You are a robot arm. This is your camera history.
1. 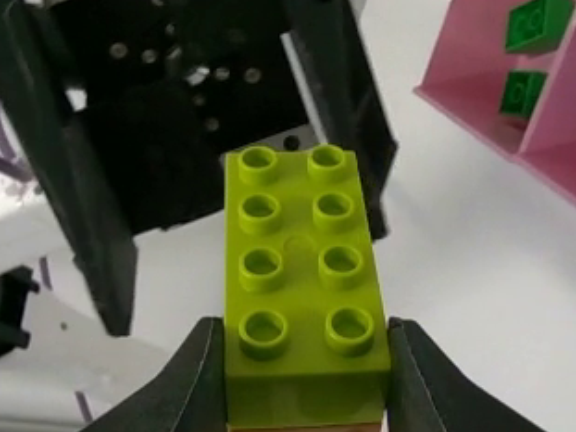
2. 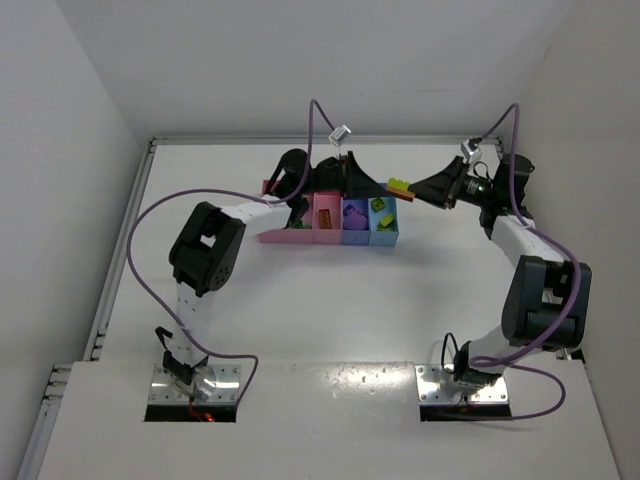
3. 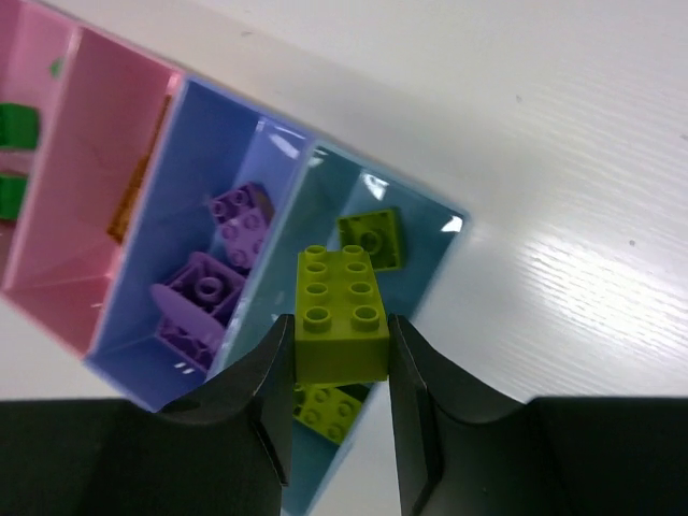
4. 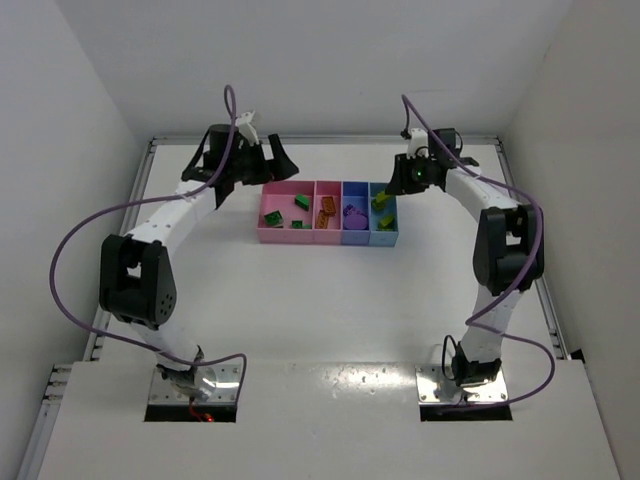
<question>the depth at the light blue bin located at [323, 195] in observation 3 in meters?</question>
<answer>0.21 meters</answer>
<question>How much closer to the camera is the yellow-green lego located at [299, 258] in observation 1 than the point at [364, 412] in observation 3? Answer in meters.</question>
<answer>0.04 meters</answer>
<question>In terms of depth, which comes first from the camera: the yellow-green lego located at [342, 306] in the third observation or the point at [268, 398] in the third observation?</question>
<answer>the point at [268, 398] in the third observation</answer>
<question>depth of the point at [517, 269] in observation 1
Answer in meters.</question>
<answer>0.49 meters</answer>
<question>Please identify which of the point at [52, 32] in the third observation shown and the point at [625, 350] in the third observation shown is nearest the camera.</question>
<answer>the point at [625, 350] in the third observation shown</answer>
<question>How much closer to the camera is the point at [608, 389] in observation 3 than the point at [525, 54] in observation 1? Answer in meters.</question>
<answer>0.29 meters</answer>
